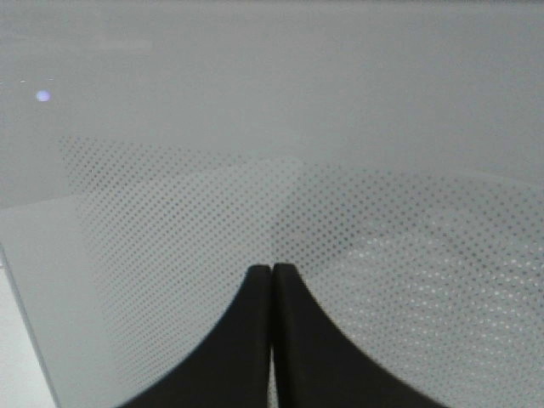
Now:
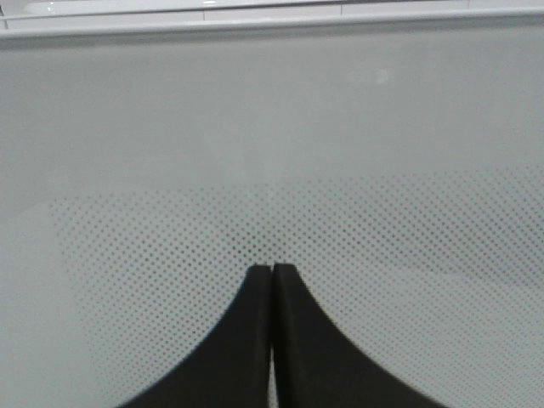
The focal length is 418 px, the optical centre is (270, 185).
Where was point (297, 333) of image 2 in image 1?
on the gripper
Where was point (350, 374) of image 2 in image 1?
on the gripper
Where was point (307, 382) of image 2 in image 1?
on the gripper
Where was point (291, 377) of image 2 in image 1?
on the gripper
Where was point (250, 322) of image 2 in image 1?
on the gripper
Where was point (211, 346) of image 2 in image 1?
on the gripper
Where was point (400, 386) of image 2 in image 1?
on the gripper
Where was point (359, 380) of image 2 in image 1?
on the gripper
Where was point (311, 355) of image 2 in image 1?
on the gripper
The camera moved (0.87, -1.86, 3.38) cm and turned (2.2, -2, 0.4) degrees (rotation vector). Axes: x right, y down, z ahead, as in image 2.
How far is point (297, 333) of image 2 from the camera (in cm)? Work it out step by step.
In image 1: it moves with the camera, so can't triangulate
Depth by eye ~ 8.1 cm
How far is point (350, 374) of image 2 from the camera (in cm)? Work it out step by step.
In image 1: it moves with the camera, so can't triangulate
Depth by eye ~ 6.7 cm
